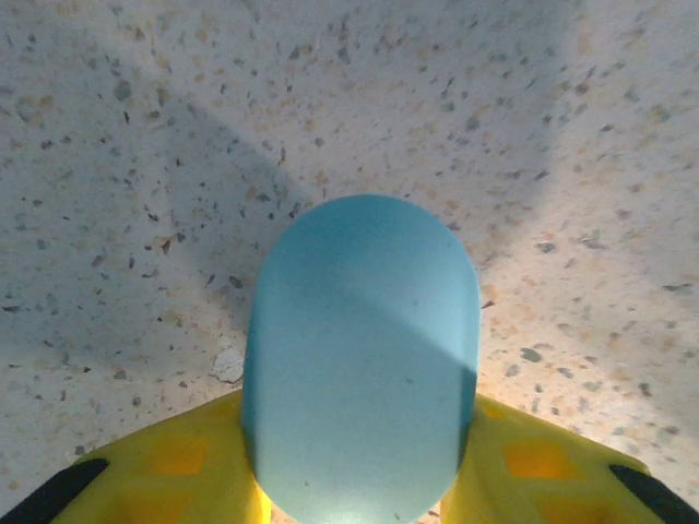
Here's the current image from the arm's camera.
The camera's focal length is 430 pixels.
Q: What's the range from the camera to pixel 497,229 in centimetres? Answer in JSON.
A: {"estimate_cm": 10.3}
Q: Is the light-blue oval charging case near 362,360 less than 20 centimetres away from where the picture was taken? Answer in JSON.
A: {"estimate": true}
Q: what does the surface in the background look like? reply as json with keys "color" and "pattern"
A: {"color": "off-white", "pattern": "speckled"}
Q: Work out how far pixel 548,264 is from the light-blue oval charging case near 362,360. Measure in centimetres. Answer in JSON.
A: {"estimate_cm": 5.9}
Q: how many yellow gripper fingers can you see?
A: two
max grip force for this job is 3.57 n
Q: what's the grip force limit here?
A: the grip force limit is 3.57 n.
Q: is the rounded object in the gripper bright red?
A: no, it's light blue
